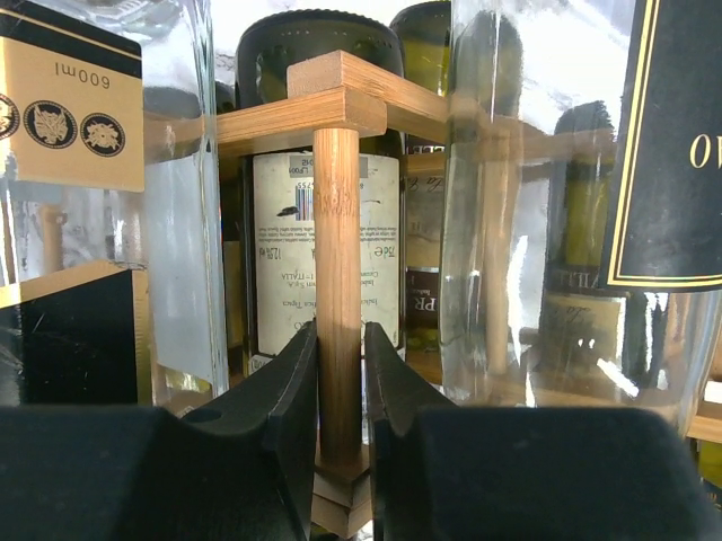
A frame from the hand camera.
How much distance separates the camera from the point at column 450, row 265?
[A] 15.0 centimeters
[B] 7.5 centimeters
A
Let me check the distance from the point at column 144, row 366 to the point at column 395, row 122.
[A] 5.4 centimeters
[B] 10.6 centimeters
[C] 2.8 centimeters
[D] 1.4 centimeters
B
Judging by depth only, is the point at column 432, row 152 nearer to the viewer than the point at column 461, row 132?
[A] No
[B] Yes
A
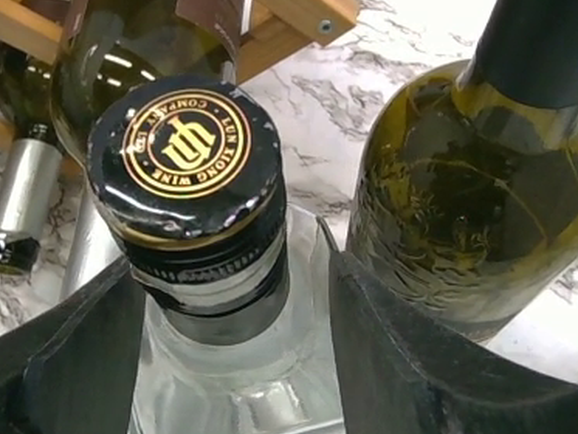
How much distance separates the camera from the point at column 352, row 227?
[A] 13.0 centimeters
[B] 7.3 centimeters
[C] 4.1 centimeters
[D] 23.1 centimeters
D
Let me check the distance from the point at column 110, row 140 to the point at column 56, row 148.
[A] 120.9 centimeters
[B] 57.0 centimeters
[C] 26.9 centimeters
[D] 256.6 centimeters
C
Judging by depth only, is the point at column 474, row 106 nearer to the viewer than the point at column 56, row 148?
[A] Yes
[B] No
A
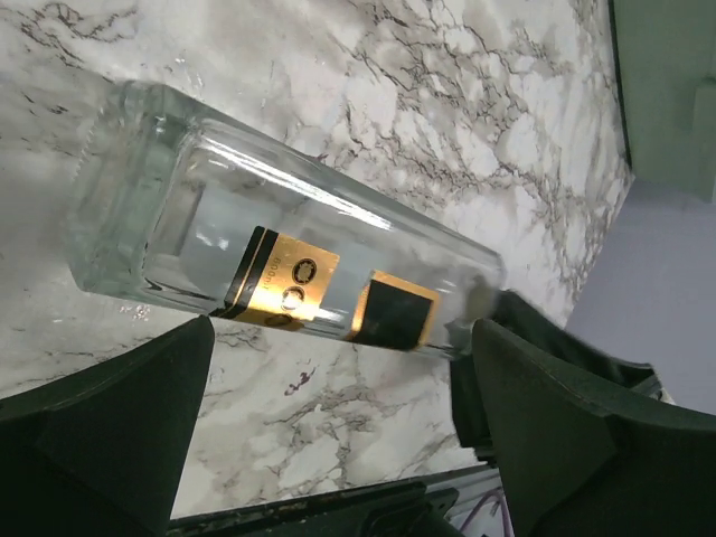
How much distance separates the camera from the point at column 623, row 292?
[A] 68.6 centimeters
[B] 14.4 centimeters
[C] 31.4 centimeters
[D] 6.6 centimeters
A
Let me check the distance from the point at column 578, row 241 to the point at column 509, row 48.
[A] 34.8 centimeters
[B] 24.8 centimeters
A
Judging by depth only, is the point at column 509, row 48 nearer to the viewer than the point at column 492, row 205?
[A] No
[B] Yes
B
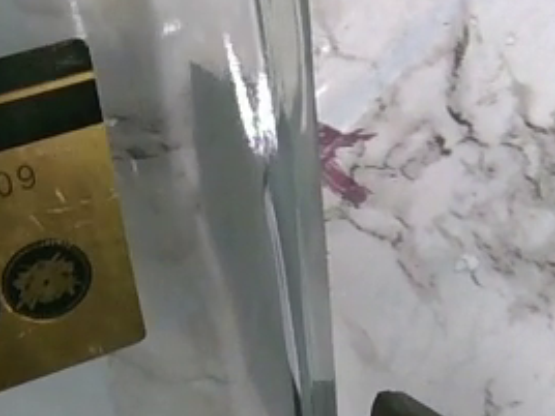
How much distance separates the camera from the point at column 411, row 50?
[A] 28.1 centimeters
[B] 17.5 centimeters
B
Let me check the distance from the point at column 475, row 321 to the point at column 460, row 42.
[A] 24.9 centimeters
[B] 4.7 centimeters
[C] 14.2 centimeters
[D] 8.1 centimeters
D
